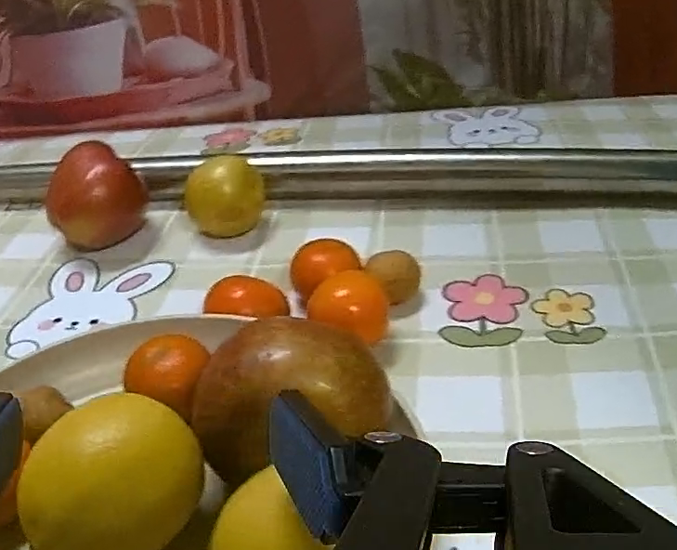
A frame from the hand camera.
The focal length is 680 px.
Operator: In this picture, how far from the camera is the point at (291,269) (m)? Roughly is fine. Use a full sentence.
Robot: From the lens, the point at (291,269) is about 0.34 m away.
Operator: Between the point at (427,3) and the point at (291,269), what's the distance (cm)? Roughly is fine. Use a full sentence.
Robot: The segment joining the point at (427,3) and the point at (291,269) has a length of 48 cm.
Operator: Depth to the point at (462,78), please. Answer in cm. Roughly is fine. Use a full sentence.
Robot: From the viewpoint of this photo, the point at (462,78) is 75 cm away.
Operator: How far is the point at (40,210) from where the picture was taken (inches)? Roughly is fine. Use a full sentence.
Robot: Looking through the camera, the point at (40,210) is about 18 in away.
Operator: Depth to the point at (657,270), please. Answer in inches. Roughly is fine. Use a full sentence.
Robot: The point at (657,270) lies at roughly 13 in from the camera.
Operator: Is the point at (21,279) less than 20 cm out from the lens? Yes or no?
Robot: No.
